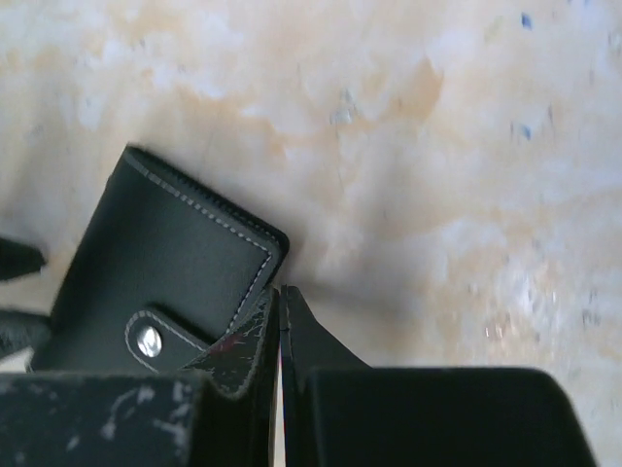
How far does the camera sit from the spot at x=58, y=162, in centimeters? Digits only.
18.0
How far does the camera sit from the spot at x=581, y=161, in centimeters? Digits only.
13.1
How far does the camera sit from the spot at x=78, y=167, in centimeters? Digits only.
17.7
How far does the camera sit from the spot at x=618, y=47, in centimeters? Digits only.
12.8
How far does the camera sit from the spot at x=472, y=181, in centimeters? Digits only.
13.9
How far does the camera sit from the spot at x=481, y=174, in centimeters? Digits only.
13.8
